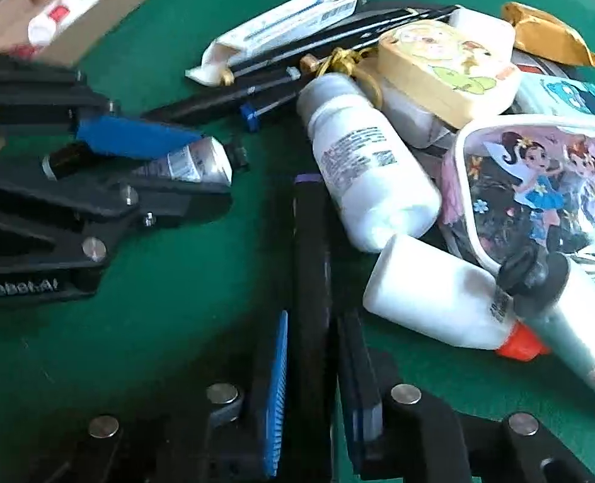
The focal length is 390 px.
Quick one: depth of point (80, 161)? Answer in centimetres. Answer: Roughly 17.3 centimetres from the viewpoint.
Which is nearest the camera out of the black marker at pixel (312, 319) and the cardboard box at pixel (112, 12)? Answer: The black marker is closer to the camera.
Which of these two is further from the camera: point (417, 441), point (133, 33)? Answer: Point (133, 33), I'd say.
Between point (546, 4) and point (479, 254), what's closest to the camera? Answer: Point (479, 254) is closer.
